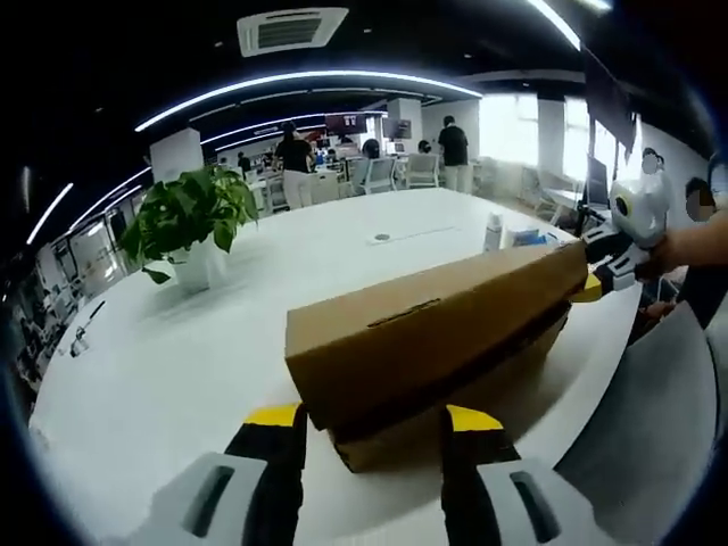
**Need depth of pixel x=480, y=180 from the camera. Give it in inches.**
155.6 inches

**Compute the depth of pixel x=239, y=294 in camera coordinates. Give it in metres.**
0.451 metres

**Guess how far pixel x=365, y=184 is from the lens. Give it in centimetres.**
249.7 centimetres

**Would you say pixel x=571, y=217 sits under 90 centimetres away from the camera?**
no

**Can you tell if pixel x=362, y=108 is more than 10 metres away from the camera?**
no

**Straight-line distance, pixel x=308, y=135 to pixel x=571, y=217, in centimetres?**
601.6 centimetres

